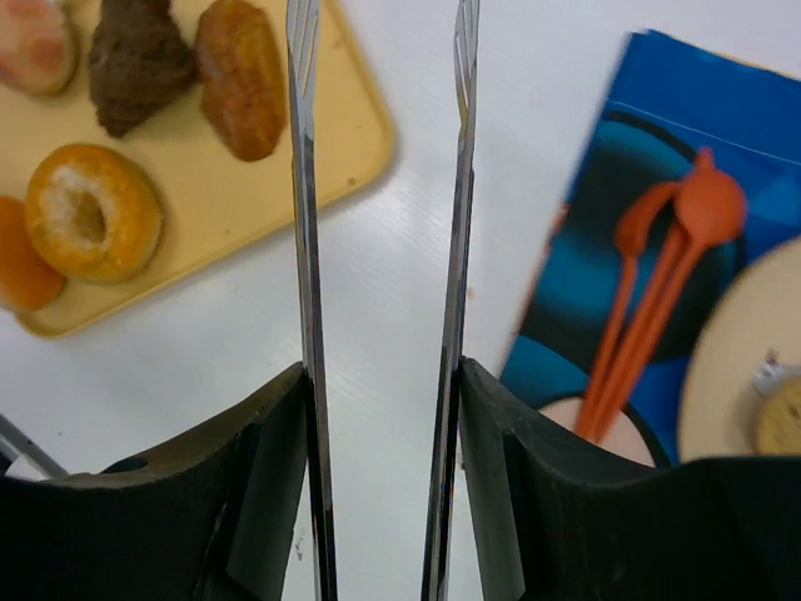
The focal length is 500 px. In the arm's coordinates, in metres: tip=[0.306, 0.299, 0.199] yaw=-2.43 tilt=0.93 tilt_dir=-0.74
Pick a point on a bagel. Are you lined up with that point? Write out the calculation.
Bagel: pixel (93, 212)
Going straight down, the gripper lands at: (437, 345)
Offset right in the picture ≈ -0.233 m
Offset up in the picture ≈ 0.093 m
Picture right, in the arm's axes = (cos(yaw), sin(yaw)) = (cos(-2.43), sin(-2.43)) = (-0.757, -0.653)
Picture up, in the arm's axes = (-sin(yaw), cos(yaw)) = (0.653, -0.757)
Move = offset right * picture right + offset up * picture up = -0.233 * (-0.757, -0.653) + 0.093 * (0.653, -0.757) = (0.237, 0.082) m
New position = tip + move = (0.306, 0.299) + (0.237, 0.082) = (0.543, 0.381) m
Length of the move = sqrt(0.237^2 + 0.082^2) = 0.251 m
Lined up (within 0.02 m)? 0.251 >= 0.02, so no
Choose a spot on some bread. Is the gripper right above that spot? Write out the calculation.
Bread: pixel (243, 103)
Going straight down, the gripper lands at: (437, 345)
Offset right in the picture ≈ -0.117 m
Offset up in the picture ≈ 0.154 m
Picture right, in the arm's axes = (cos(yaw), sin(yaw)) = (cos(-2.43), sin(-2.43)) = (-0.757, -0.653)
Picture up, in the arm's axes = (-sin(yaw), cos(yaw)) = (0.653, -0.757)
Move = offset right * picture right + offset up * picture up = -0.117 * (-0.757, -0.653) + 0.154 * (0.653, -0.757) = (0.189, -0.040) m
New position = tip + move = (0.306, 0.299) + (0.189, -0.040) = (0.495, 0.259) m
Length of the move = sqrt(0.189^2 + (-0.040)^2) = 0.193 m
Lined up (within 0.02 m)? 0.193 >= 0.02, so no
